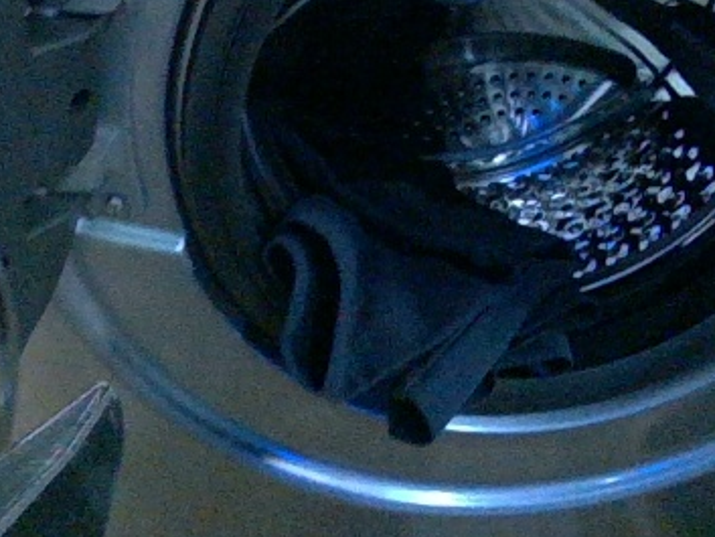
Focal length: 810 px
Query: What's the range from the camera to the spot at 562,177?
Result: 833 mm
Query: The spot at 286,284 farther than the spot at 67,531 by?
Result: 355 mm
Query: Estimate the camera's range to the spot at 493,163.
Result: 866 mm
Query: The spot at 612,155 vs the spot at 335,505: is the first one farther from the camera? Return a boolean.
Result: True
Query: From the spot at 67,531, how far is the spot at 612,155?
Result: 806 mm
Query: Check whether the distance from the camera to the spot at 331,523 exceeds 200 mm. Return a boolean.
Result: True
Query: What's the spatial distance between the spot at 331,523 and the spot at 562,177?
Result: 453 mm
